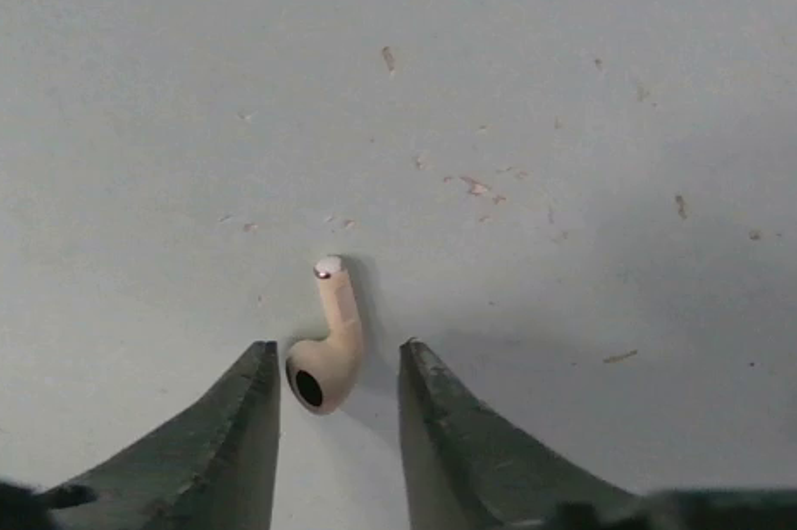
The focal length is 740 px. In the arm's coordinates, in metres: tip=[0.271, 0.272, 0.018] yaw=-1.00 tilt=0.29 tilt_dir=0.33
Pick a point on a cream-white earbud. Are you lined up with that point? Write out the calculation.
Cream-white earbud: pixel (321, 365)
Where the gripper would land: (337, 354)
Error right in the image: about -0.004 m
Error up in the image: about 0.000 m
Image right, in the arm's axes = (cos(yaw), sin(yaw)) = (cos(-1.00), sin(-1.00)) = (0.540, -0.841)
Image up, in the arm's axes = (-sin(yaw), cos(yaw)) = (0.841, 0.540)
Move = error right * image right + error up * image up = -0.004 * (0.540, -0.841) + 0.000 * (0.841, 0.540) = (-0.002, 0.003) m
Target = tip + move = (0.271, 0.272) + (-0.002, 0.003) = (0.269, 0.275) m
Length of the move = sqrt((-0.002)^2 + 0.003^2) = 0.004 m
Lined up (within 0.02 m)? 0.004 < 0.02, so yes
